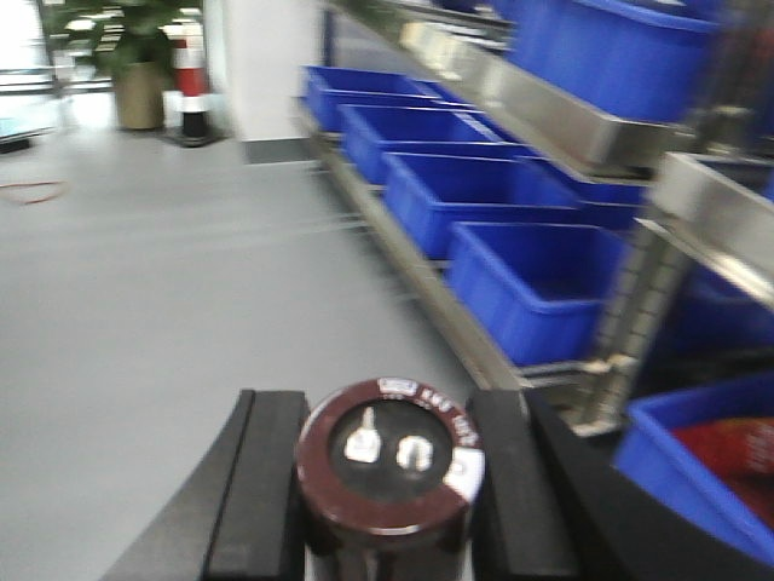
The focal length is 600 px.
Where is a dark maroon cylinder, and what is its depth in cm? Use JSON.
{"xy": [387, 465], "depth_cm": 10.1}
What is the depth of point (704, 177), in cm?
80.8
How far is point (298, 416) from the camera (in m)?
0.11
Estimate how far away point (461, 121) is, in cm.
210.8
